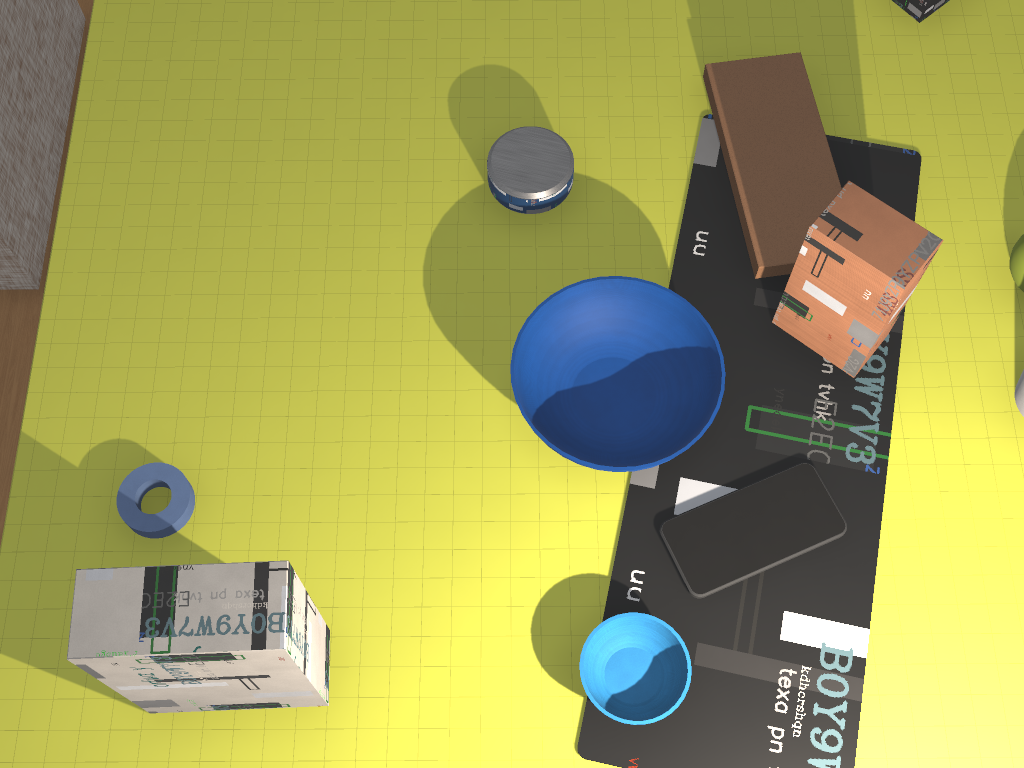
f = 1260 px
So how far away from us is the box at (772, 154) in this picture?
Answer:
Around 1.24 meters.
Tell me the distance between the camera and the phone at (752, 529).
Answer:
Around 1.09 meters.
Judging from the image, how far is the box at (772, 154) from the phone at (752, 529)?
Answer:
Around 0.38 meters.
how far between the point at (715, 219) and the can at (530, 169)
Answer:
Around 0.19 meters.
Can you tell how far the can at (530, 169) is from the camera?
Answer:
Around 1.22 meters.
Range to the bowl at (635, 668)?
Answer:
Around 1.05 meters.
